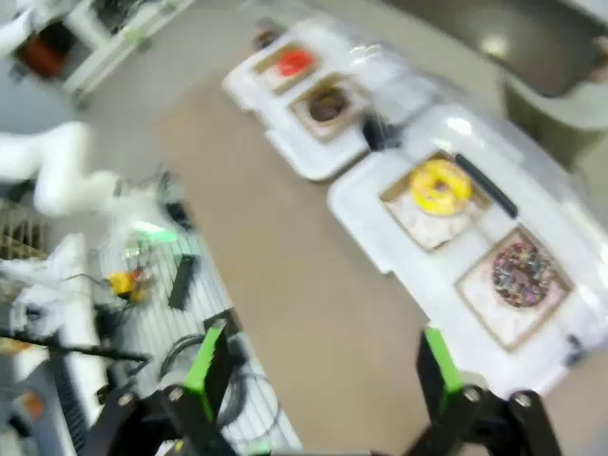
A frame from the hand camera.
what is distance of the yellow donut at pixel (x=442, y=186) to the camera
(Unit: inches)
20.0 in
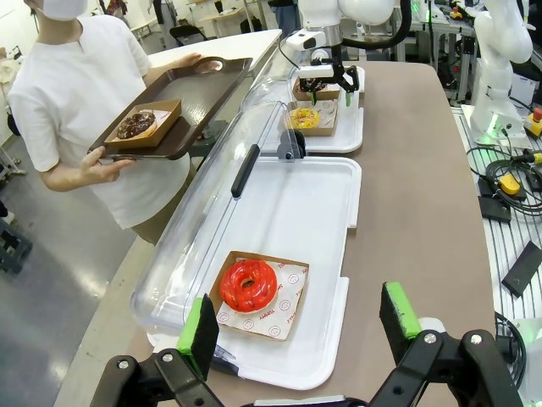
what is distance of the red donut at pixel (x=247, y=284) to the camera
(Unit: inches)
18.8 in
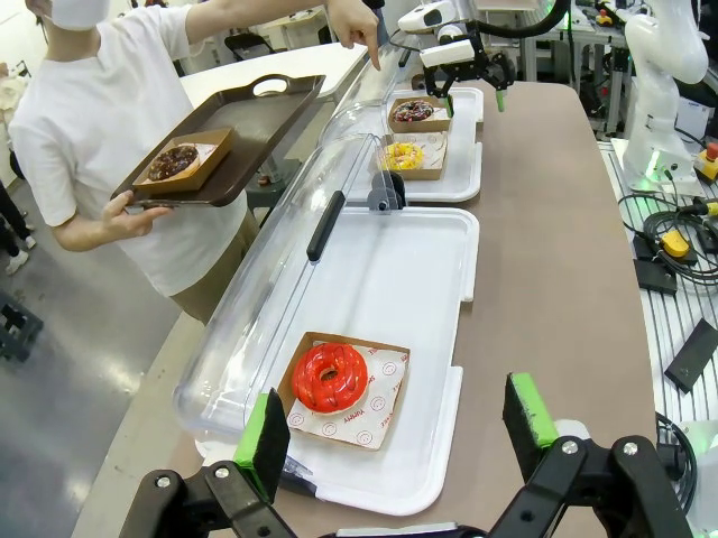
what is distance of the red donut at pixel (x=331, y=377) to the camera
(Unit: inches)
18.8 in
